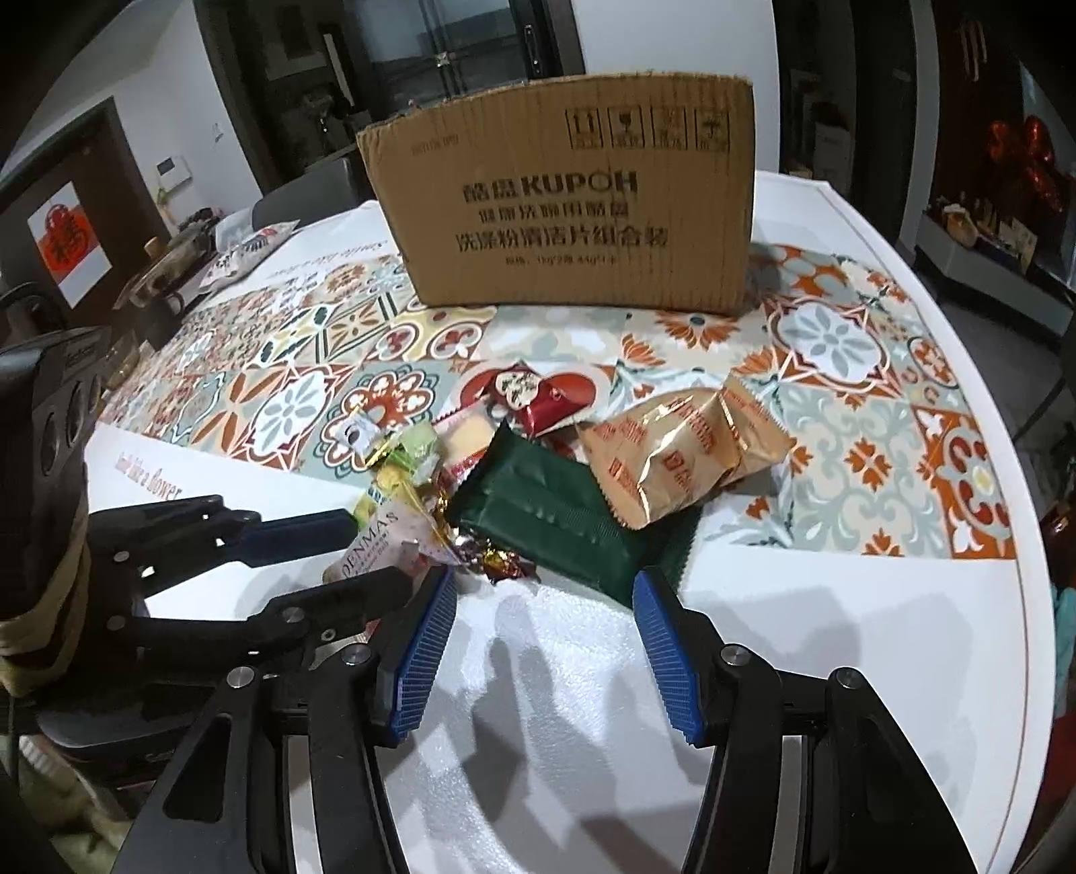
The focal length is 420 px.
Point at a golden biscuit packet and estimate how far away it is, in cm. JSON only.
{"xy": [679, 464], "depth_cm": 14.4}
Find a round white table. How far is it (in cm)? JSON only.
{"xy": [840, 659], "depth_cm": 11.6}
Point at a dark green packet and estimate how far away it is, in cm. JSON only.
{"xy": [545, 511], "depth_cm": 15.4}
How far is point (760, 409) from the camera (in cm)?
14.8
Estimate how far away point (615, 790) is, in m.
0.11
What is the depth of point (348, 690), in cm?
6.6
